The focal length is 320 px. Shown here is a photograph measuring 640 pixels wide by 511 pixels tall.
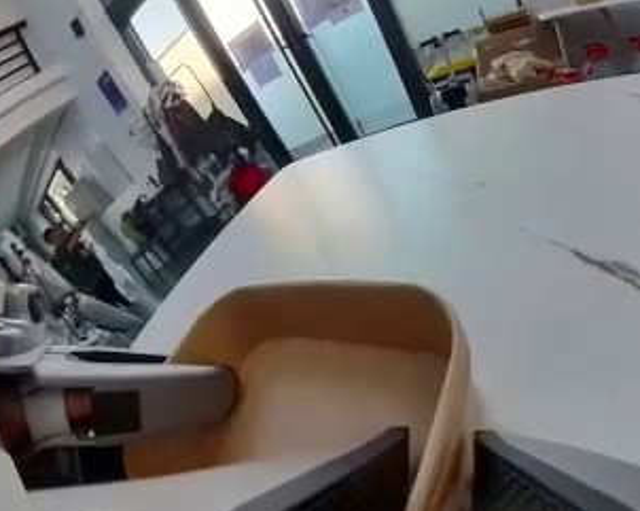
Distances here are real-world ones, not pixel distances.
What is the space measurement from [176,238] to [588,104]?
428.7 cm

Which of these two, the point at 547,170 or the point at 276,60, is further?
the point at 276,60

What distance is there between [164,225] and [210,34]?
2.10 metres

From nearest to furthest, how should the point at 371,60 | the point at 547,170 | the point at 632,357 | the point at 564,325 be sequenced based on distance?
1. the point at 632,357
2. the point at 564,325
3. the point at 547,170
4. the point at 371,60

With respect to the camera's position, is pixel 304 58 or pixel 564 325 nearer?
pixel 564 325

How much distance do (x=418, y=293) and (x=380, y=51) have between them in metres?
2.70

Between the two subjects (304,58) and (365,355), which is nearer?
(365,355)

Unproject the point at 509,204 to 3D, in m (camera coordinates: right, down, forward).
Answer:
(0.121, -0.036, 0.184)

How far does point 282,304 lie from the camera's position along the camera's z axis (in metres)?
0.15

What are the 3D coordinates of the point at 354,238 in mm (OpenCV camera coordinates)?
(28, -14, 270)

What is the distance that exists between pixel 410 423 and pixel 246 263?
0.965 feet

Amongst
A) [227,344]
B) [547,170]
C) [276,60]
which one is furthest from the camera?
[276,60]

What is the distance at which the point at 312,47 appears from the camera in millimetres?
2468

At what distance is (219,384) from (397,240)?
0.486 feet

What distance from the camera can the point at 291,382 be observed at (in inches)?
5.66

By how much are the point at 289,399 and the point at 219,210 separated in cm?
360.5

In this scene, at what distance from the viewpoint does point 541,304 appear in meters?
0.12

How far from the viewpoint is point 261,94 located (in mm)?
2938

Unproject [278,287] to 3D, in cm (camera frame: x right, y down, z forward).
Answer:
(-1.8, 1.4, 14.7)

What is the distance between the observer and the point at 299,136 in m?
3.09

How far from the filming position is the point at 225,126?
2.81m

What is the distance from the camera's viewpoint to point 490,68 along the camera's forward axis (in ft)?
4.77

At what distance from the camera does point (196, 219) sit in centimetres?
382.1
